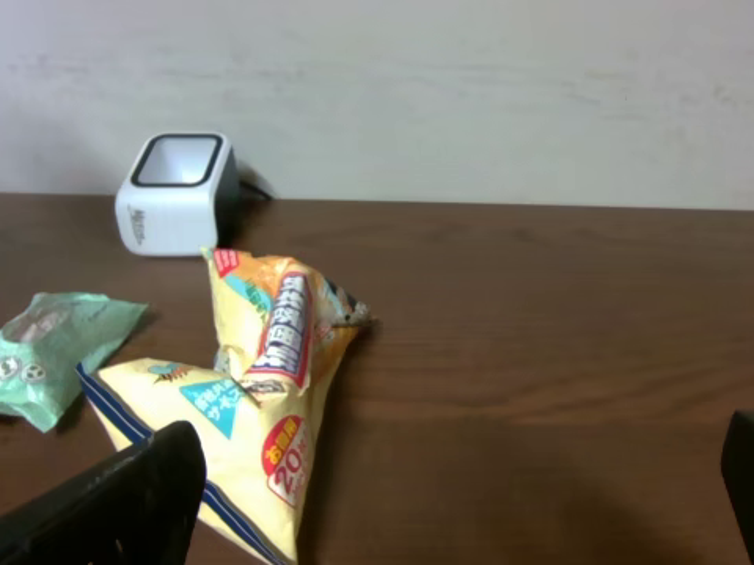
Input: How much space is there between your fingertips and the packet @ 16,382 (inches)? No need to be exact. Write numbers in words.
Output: twelve inches
